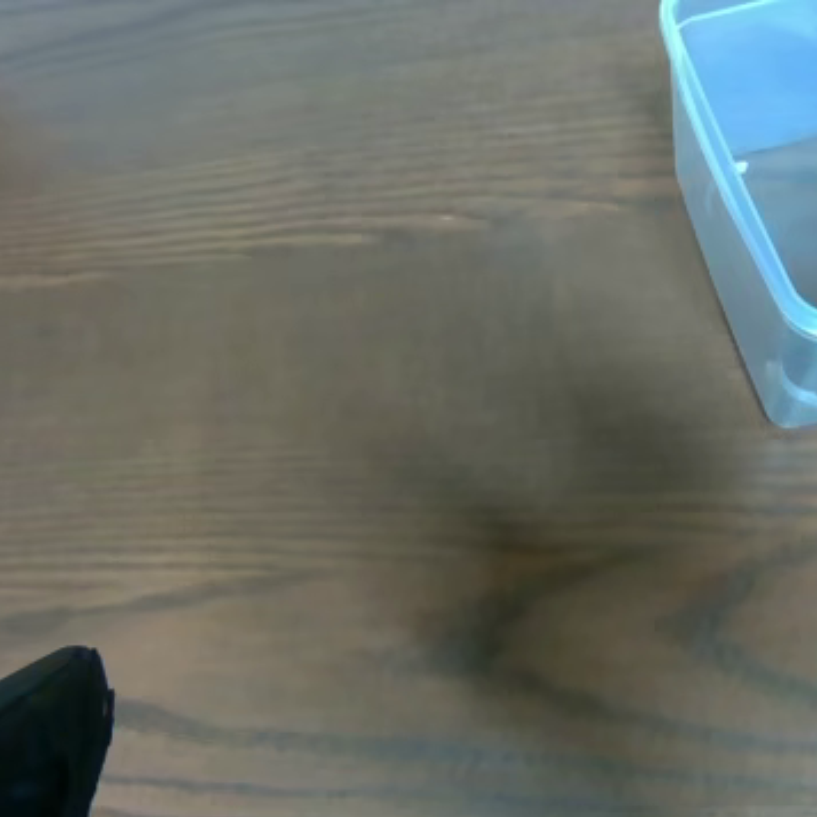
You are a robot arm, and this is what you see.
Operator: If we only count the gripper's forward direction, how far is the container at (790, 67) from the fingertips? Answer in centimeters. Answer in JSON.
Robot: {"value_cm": 32.2}
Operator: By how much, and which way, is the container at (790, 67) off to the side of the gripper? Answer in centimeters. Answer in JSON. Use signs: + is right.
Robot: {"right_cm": 13.3}
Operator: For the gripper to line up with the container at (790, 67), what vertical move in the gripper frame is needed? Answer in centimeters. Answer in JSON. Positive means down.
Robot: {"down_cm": -6.5}
